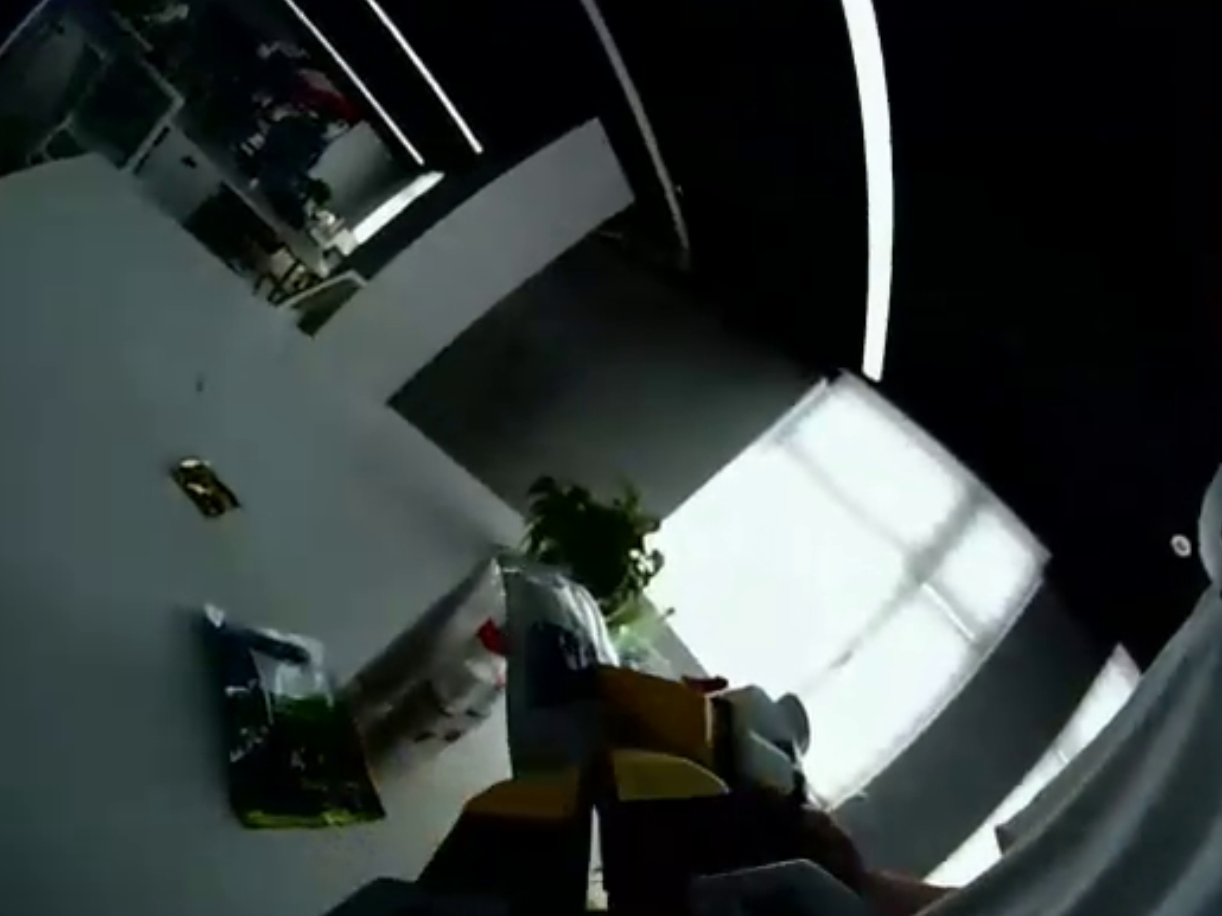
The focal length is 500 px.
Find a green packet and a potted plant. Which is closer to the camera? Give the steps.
Green packet: at (300, 774), depth ~ 25.3 cm
Potted plant: at (592, 537), depth ~ 114.0 cm
Depths: 25.3 < 114.0
Closer to the camera: green packet
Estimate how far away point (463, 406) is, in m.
3.52
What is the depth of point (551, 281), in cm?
377.0
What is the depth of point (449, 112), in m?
3.72
